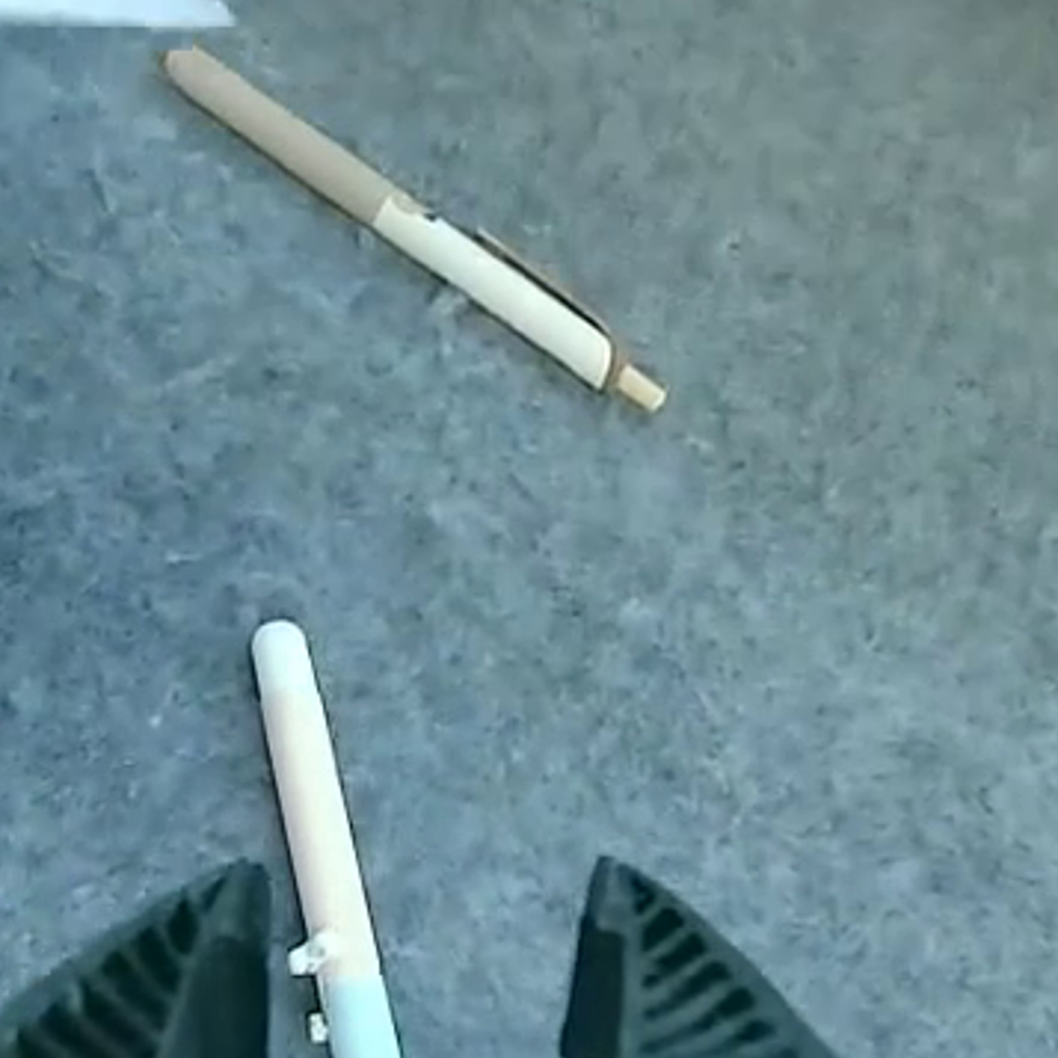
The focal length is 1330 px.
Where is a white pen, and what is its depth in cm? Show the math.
Pixel: (463, 259)
Opposite edges: (172, 51), (663, 398)
Span in the image = sqrt((663 - 172)^2 + (398 - 51)^2) = 601 px
Actual span ≈ 13.7 cm
Distance = focal length * actual span / span in the image = 1330 * 13.7 / 601 = 30.3 cm
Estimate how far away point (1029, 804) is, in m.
0.283
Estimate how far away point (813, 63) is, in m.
0.340
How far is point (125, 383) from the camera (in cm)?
27.8
